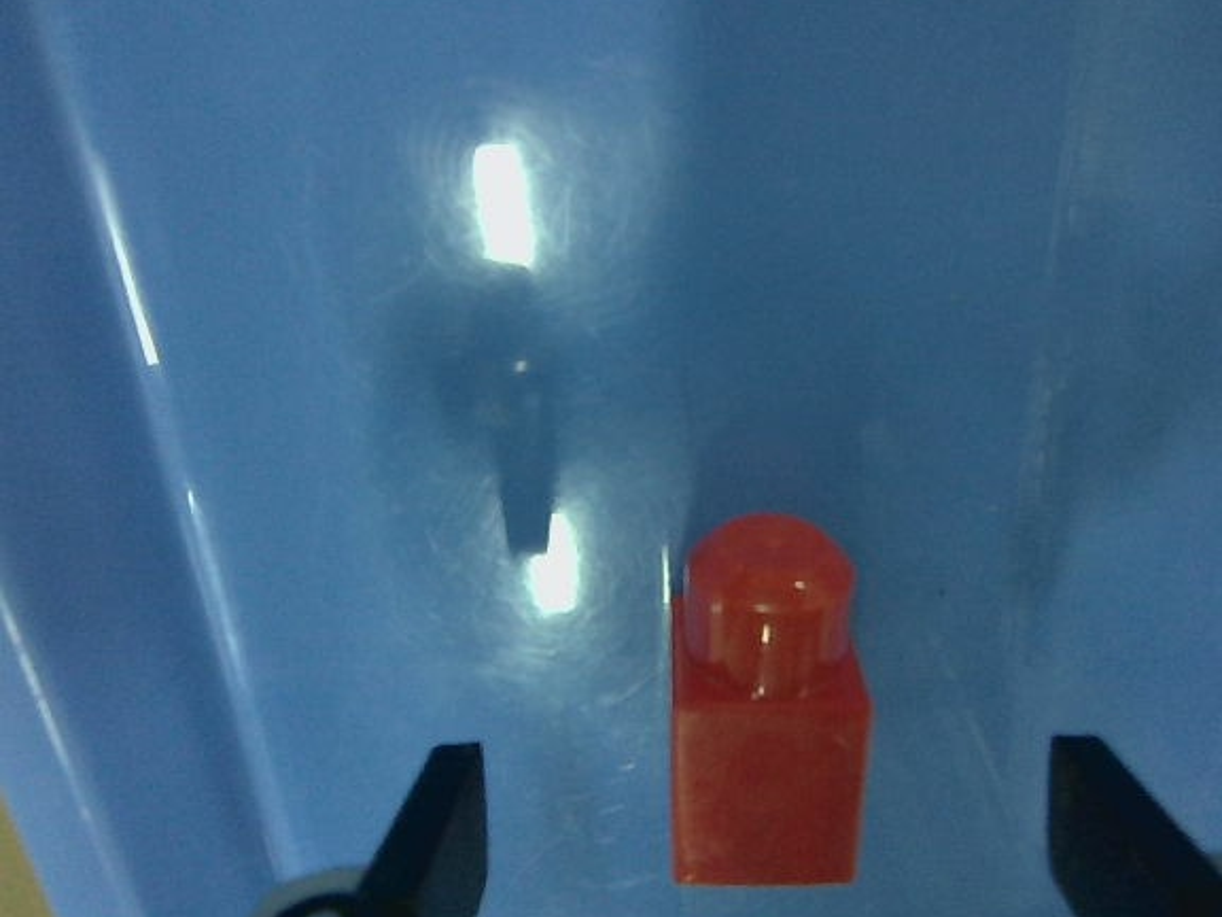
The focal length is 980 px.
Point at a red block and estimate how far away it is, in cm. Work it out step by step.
Pixel: (771, 693)
Edges: (673, 699), (868, 699)
Size in pixels = 868 - 673 = 195 px
Real size ≈ 3.0 cm
Distance = focal length × real size / size in pixels = 980 × 3.0 / 195 = 15.1 cm
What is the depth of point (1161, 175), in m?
0.149
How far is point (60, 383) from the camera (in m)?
0.146
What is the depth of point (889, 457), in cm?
16.7
